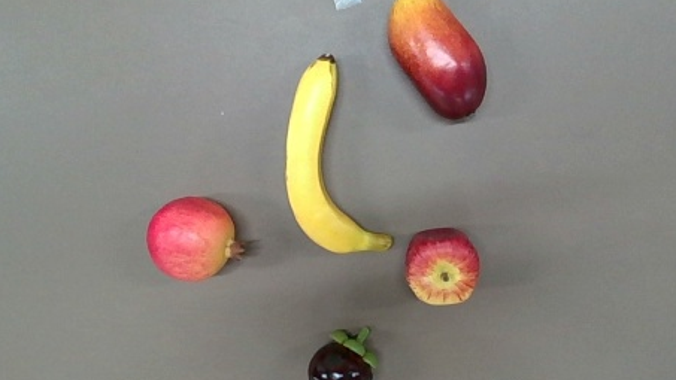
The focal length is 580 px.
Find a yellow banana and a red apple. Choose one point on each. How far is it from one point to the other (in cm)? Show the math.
Yellow banana: at (327, 225), depth ~ 53.2 cm
Red apple: at (442, 264), depth ~ 50.4 cm
Gap in the image plane ~ 10.6 cm
Depth gap = 53.2 - 50.4 = 2.8 cm
Total distance = sqrt(gap in the image plane**2 + depth gap**2) = sqrt(10.6**2 + 2.8**2) = 11.0 cm
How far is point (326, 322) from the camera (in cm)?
58.2
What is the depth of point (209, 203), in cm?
53.4
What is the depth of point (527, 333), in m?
0.57
